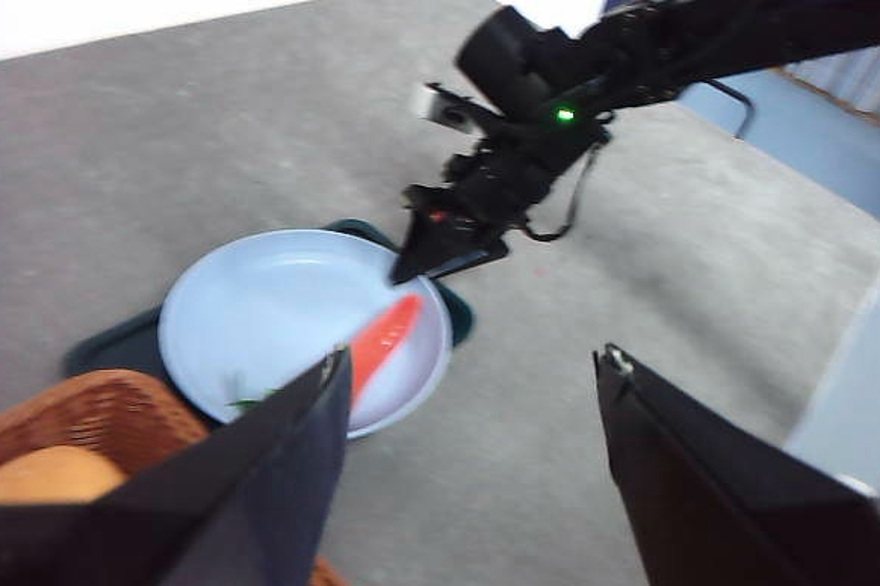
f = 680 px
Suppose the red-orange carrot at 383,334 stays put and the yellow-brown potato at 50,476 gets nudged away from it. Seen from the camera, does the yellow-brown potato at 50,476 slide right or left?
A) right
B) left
B)

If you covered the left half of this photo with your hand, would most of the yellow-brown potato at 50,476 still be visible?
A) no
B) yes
A)

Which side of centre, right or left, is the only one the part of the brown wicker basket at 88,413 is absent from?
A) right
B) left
A)

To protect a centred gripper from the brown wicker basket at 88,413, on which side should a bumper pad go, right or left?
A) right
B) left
B)

